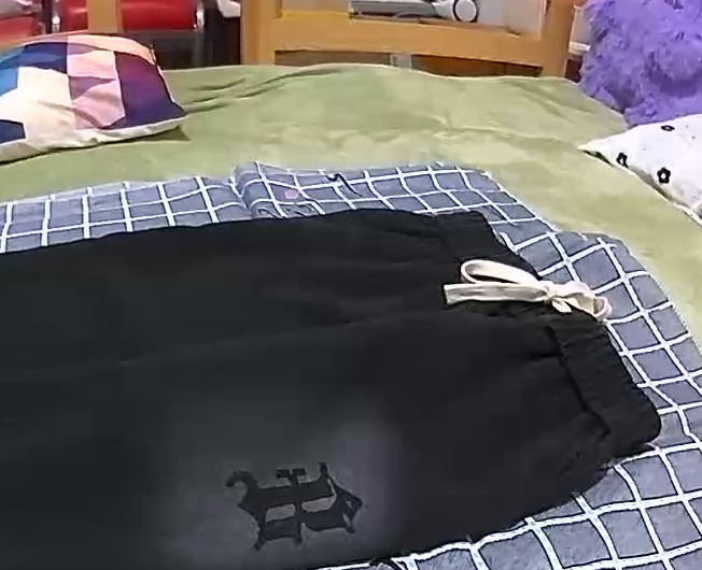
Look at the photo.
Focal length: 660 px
<question>Check which of the surface at column 318, row 30 and the surface at column 90, row 514 is farther from the camera.</question>
<answer>the surface at column 318, row 30</answer>
<question>Guess how far the surface at column 250, row 25 is from the lens. (in meters)</question>
<answer>1.172 m</answer>
<question>How far is it from the surface at column 250, row 25 over to the surface at column 606, row 346 in meters?</question>
<answer>0.945 m</answer>
<question>Find the distance between the surface at column 360, row 29 and the surface at column 318, row 30. (in meters)</question>
<answer>0.085 m</answer>
<question>Tell which is farther away: the surface at column 502, row 543 or the surface at column 360, row 29.</question>
<answer>the surface at column 360, row 29</answer>
<question>depth of the surface at column 606, row 346
(in meters)</question>
<answer>0.476 m</answer>
